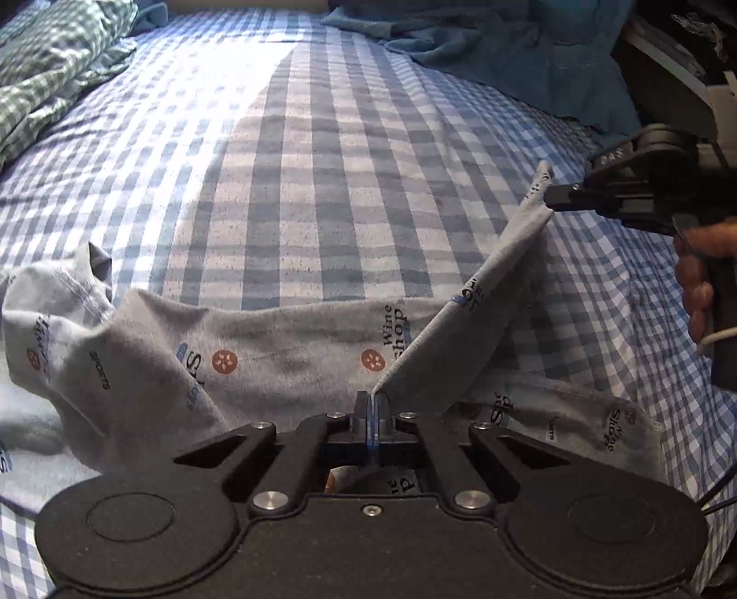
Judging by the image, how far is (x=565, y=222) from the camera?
0.40 meters

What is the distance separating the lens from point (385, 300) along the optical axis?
0.814ft

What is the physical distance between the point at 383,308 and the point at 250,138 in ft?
0.84

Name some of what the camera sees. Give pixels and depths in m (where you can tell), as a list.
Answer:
- blue checked bed sheet (300, 184): 0.309 m
- blue cloth (484, 50): 0.650 m
- grey printed pants (286, 349): 0.208 m
- green checked duvet (50, 69)

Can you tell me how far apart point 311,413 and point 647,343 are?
1.364ft

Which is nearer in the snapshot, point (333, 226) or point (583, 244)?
point (333, 226)

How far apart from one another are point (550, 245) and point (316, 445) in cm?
37.8

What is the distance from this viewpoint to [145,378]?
0.15 m

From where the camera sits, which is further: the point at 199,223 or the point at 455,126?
the point at 455,126

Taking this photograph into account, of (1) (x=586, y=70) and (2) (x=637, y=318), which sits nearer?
(2) (x=637, y=318)

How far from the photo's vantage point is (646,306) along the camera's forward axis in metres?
0.38

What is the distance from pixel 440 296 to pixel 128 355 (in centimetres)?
23.3

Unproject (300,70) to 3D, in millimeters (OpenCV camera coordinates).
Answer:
(-119, -403, 448)

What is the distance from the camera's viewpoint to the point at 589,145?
620mm

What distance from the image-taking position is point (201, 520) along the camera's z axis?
1.91 inches

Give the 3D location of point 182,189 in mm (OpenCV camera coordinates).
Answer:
(-180, -121, 274)

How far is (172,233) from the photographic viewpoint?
0.25m

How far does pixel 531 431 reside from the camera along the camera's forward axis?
0.24 m
